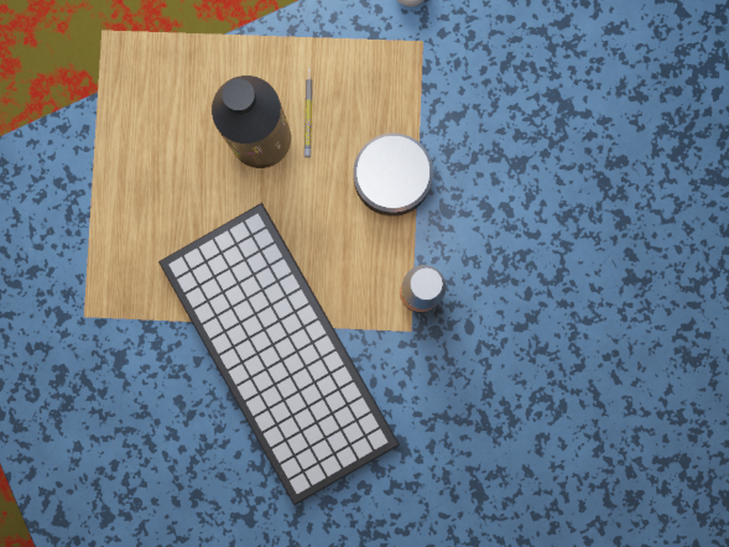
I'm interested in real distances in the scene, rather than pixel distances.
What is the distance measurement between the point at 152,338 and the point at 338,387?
212 mm

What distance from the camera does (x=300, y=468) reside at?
0.883 meters

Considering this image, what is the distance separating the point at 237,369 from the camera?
2.925 ft

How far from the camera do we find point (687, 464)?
2.940 ft

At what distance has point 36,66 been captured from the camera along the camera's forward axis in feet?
5.226

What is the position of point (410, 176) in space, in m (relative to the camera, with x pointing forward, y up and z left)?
(0.892, 0.102, -0.048)

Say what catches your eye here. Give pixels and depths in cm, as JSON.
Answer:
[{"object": "pencil", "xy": [308, 115], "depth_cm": 92.7}, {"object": "keyboard", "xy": [279, 354], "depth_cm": 89.6}, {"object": "bottle", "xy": [251, 120], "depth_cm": 80.0}]

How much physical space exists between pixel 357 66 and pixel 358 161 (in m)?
0.120

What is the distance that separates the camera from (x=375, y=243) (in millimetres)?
920

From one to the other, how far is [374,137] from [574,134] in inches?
8.76

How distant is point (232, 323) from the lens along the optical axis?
896mm

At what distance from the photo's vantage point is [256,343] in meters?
0.894

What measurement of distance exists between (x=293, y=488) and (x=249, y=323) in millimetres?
181

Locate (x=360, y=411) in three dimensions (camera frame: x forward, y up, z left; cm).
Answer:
(88.6, -14.7, 0.4)

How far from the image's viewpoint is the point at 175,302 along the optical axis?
0.916 m
